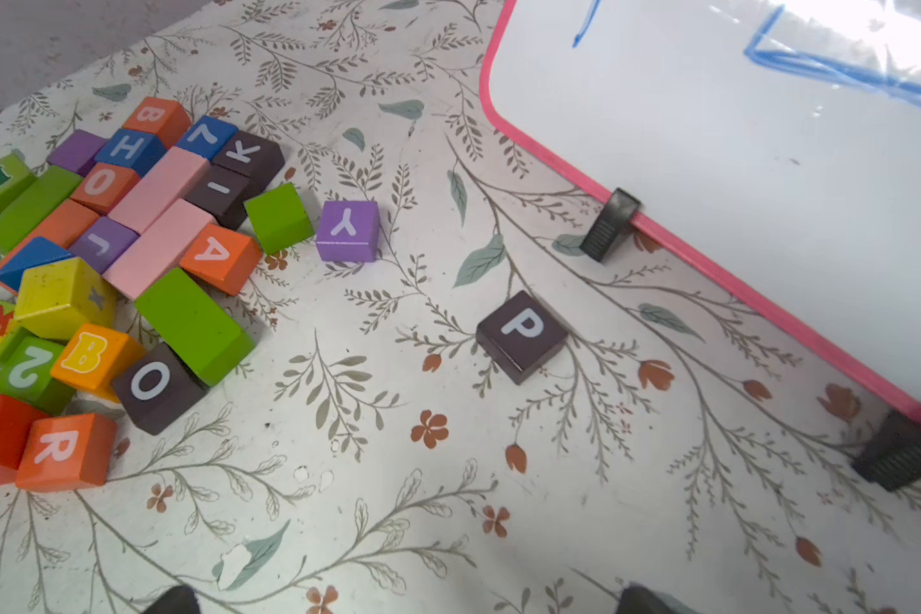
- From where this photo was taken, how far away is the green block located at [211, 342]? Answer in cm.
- 20.9 cm
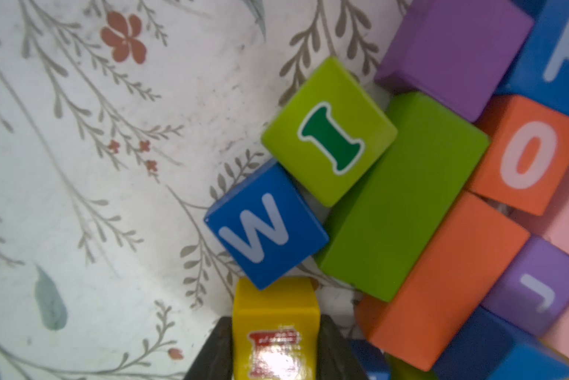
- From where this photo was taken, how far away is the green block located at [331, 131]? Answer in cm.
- 6.8 cm
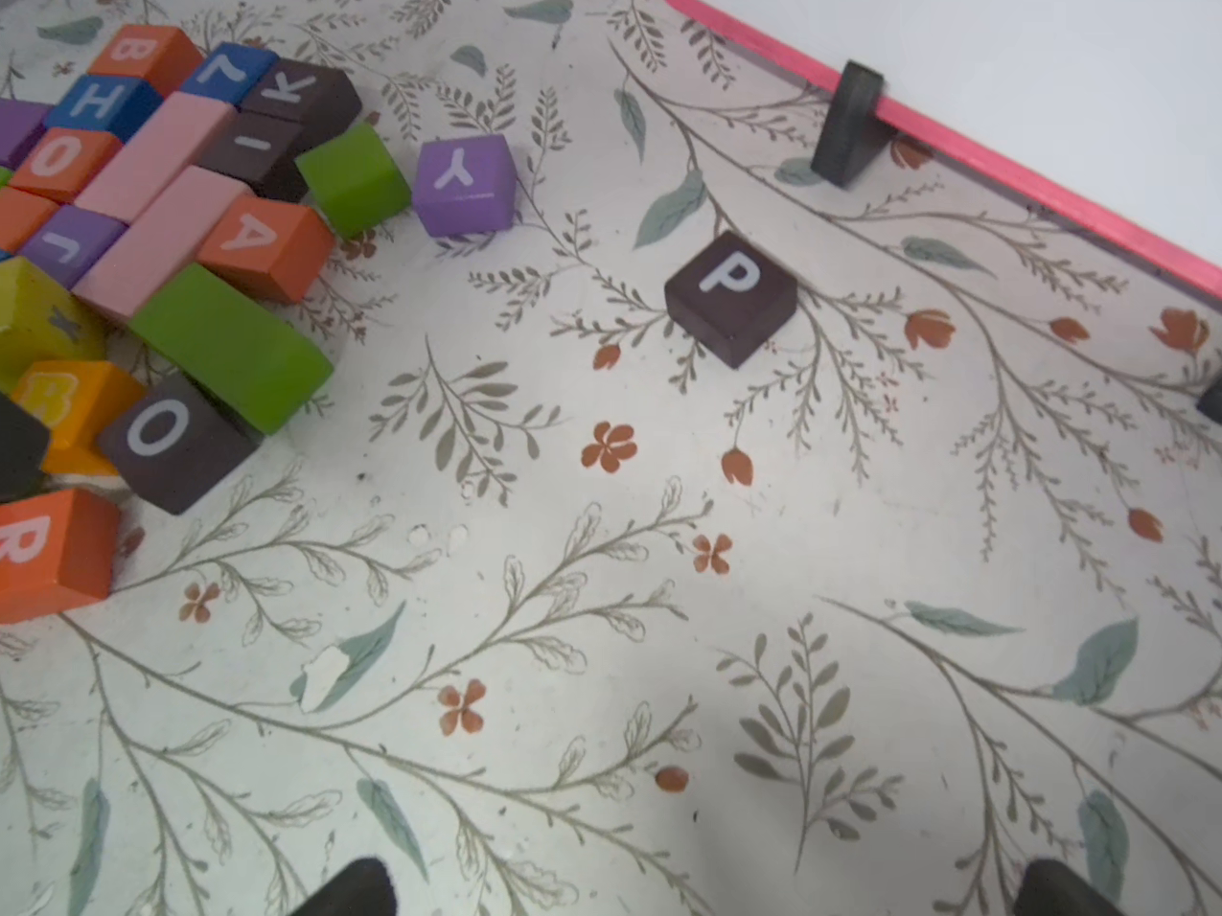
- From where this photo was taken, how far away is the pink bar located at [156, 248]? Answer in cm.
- 22.2 cm
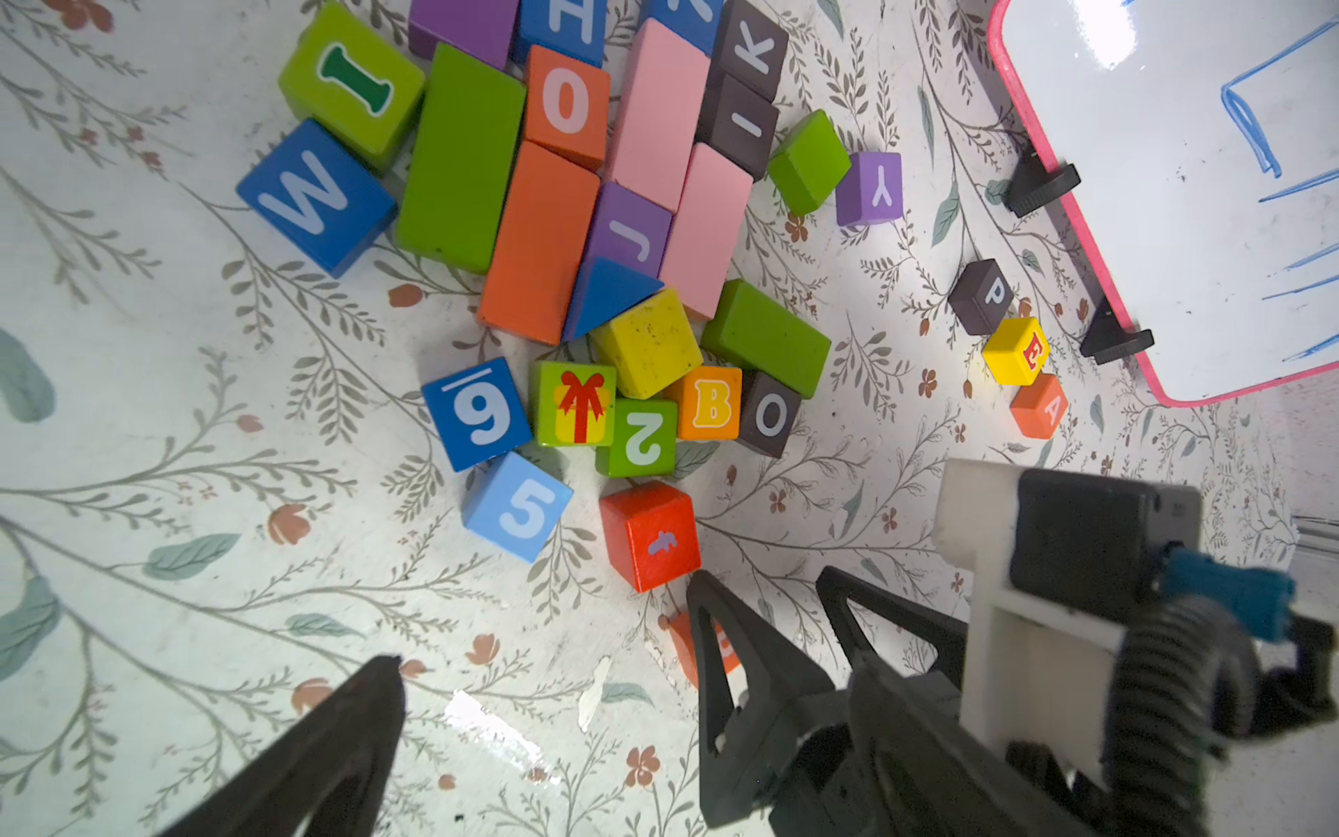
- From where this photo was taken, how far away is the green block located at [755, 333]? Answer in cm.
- 20.8 cm
